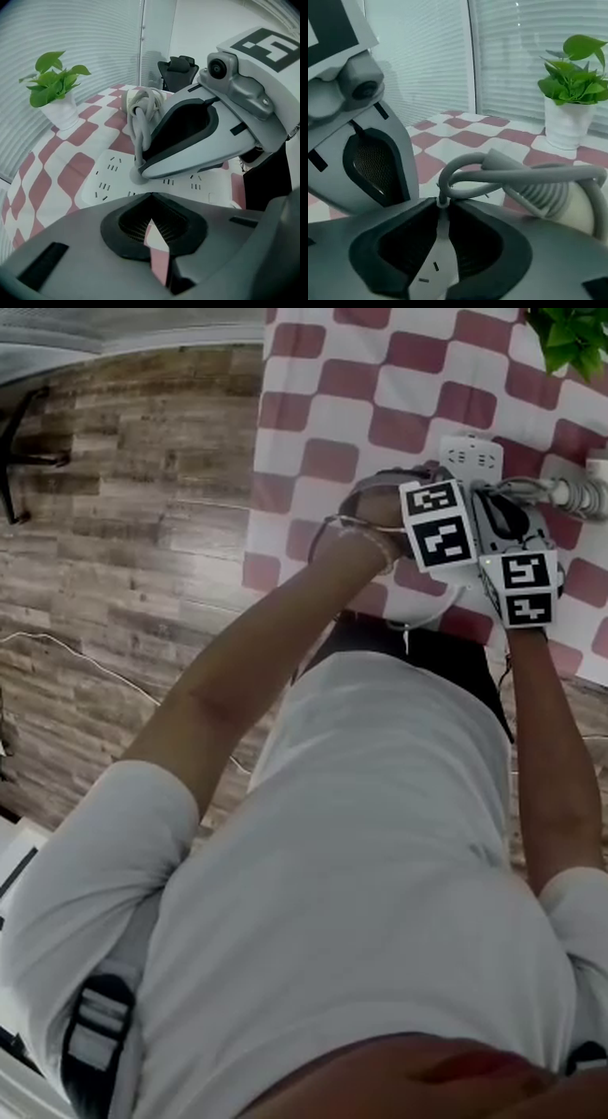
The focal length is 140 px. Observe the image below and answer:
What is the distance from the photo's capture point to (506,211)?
0.281ft

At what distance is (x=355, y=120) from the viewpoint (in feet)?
0.279

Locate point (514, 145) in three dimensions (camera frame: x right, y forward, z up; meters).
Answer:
(0.121, 0.296, 0.008)

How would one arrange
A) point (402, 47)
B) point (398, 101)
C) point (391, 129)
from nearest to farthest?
point (391, 129), point (402, 47), point (398, 101)

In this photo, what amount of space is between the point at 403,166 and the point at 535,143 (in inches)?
11.02

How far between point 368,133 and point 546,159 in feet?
0.909

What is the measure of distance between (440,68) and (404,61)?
0.323 m

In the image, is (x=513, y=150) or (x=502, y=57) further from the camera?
(x=502, y=57)

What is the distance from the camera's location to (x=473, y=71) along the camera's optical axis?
0.464 m

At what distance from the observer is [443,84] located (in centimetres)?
60.8

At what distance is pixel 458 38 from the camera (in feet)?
1.444

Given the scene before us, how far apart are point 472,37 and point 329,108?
1.704 feet

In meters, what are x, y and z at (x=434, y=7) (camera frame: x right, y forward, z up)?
(-0.091, 0.413, 0.596)

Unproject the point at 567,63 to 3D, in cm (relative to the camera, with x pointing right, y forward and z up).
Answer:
(20.5, 19.4, 15.0)

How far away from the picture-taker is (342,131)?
7.6 centimetres

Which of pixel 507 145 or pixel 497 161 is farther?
pixel 507 145

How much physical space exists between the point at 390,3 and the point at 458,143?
0.996 meters

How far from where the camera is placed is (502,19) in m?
0.321

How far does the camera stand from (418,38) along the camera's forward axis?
21.95 inches

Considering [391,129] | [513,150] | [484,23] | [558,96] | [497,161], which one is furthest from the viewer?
[484,23]

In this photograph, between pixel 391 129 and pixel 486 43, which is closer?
pixel 391 129

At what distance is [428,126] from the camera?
432 mm

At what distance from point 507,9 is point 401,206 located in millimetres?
536
